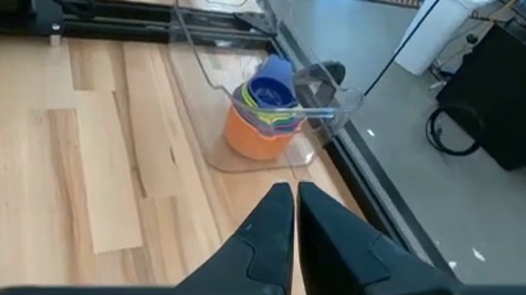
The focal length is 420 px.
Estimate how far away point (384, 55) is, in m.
2.87
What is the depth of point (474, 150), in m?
2.24
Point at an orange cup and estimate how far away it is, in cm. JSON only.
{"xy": [257, 145], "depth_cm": 46.3}
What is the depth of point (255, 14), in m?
0.70
